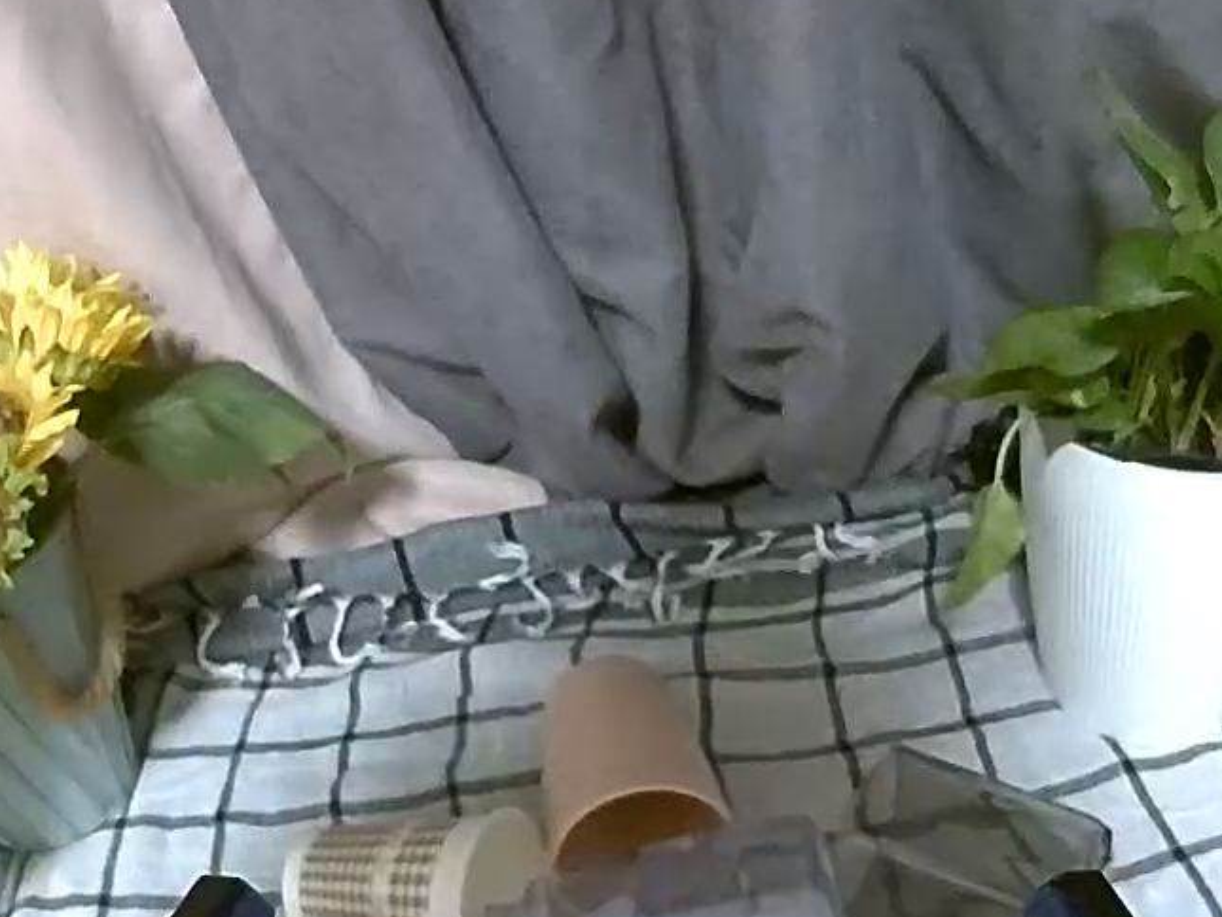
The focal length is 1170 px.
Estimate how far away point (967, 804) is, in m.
0.409
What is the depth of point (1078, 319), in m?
0.410
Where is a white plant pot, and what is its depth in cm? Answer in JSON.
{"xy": [1160, 573], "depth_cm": 42.9}
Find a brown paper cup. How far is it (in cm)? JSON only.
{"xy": [624, 762], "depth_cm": 44.1}
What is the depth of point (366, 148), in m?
0.493
